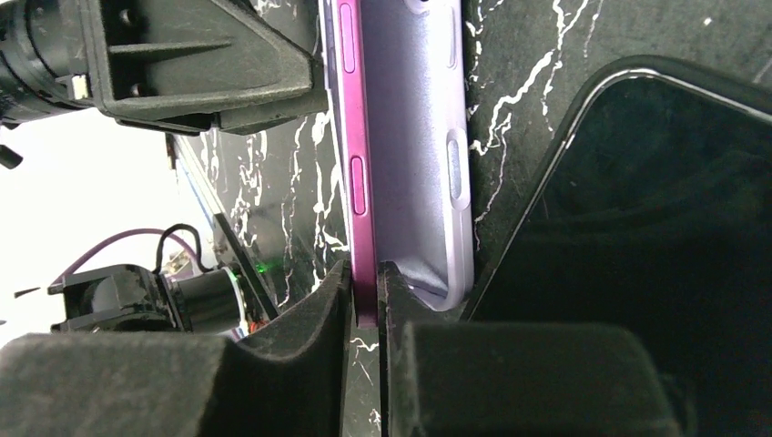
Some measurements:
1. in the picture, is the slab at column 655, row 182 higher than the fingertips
yes
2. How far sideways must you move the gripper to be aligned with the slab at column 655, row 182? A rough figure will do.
right 65 mm
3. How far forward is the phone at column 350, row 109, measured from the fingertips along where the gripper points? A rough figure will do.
17 mm
